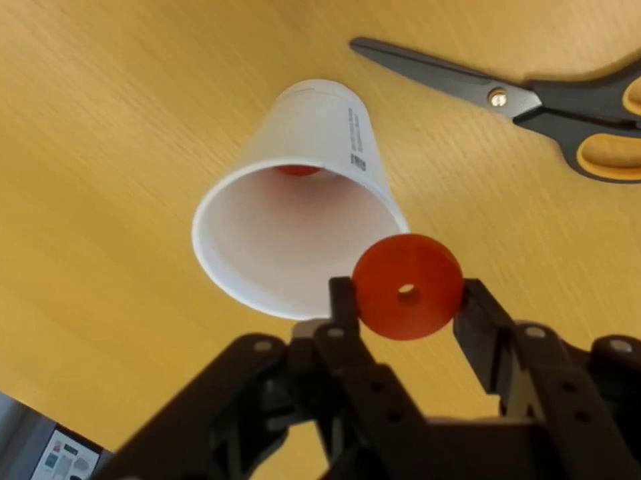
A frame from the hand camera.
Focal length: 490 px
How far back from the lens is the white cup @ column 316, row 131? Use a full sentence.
The z-distance from the camera to the white cup @ column 316, row 131 is 19.9 cm.
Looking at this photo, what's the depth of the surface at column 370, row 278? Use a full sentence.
The surface at column 370, row 278 sits 15.5 cm from the camera.
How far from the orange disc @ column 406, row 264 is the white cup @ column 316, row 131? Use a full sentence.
The distance of the white cup @ column 316, row 131 from the orange disc @ column 406, row 264 is about 7.5 cm.
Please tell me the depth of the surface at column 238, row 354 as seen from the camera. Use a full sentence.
Relative to the camera, the surface at column 238, row 354 sits at a depth of 11.5 cm.
